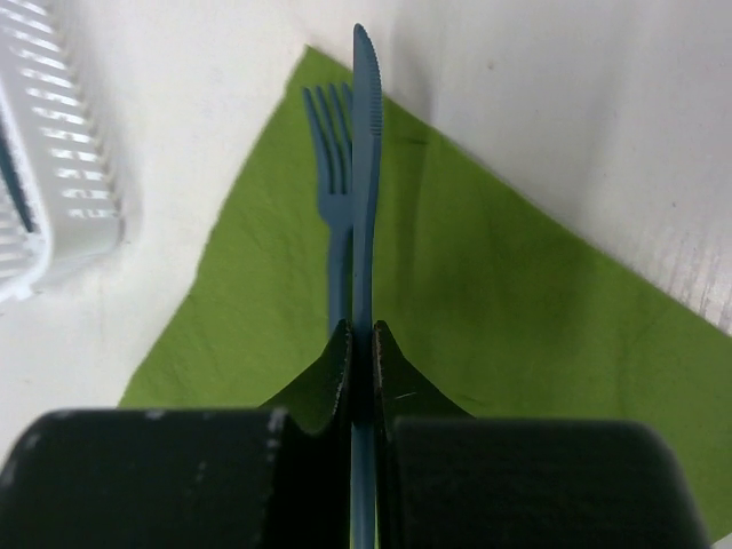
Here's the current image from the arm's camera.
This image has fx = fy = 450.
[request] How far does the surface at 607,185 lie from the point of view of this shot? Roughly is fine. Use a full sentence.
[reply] The surface at 607,185 lies at roughly 13 centimeters from the camera.
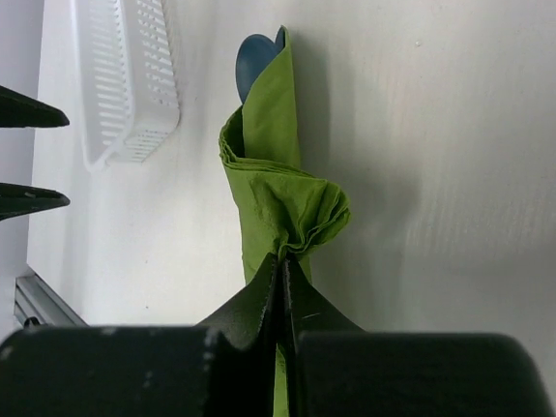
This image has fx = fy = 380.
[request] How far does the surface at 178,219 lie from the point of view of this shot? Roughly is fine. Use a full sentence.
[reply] The surface at 178,219 lies at roughly 29 centimeters from the camera.
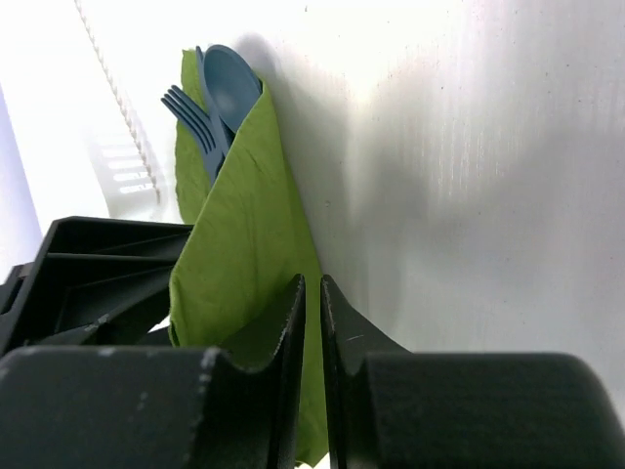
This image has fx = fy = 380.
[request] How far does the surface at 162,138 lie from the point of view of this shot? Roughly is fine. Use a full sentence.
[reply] The surface at 162,138 lies at roughly 26 centimeters from the camera.
